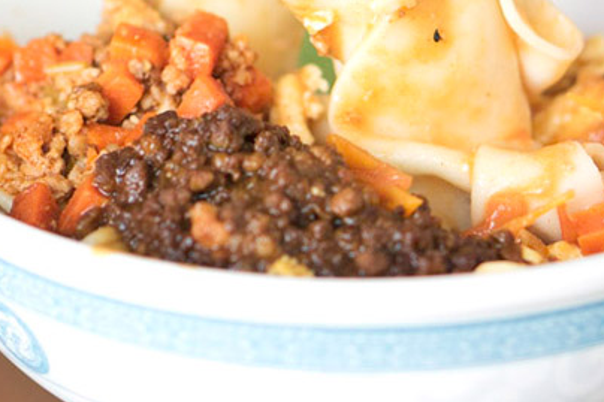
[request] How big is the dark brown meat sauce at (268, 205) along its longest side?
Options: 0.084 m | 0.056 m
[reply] 0.084 m
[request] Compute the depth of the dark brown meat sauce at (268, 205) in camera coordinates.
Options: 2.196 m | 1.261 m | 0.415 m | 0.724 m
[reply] 0.415 m
